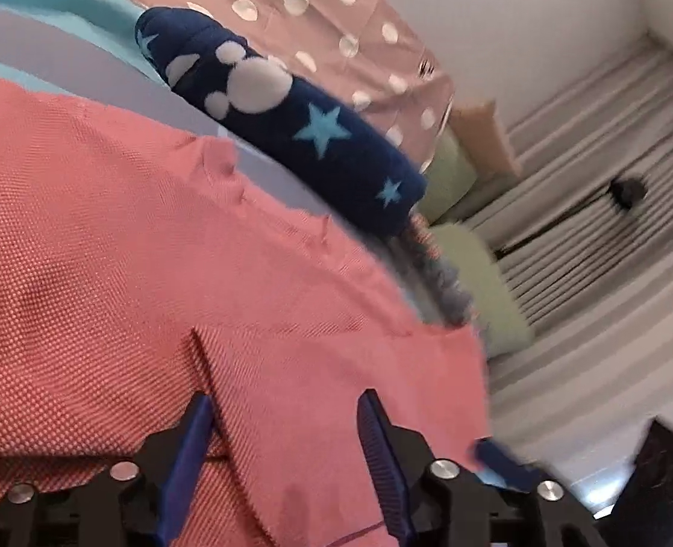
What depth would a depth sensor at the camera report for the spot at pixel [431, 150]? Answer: It's roughly 122.3 cm from the lens.
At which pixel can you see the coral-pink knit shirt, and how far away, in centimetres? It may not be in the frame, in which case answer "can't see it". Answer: [50, 306], 8.7 cm
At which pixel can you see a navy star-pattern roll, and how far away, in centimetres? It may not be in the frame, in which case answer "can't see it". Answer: [291, 119], 33.4 cm
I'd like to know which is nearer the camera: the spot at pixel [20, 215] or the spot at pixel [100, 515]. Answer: The closer one is the spot at pixel [100, 515].
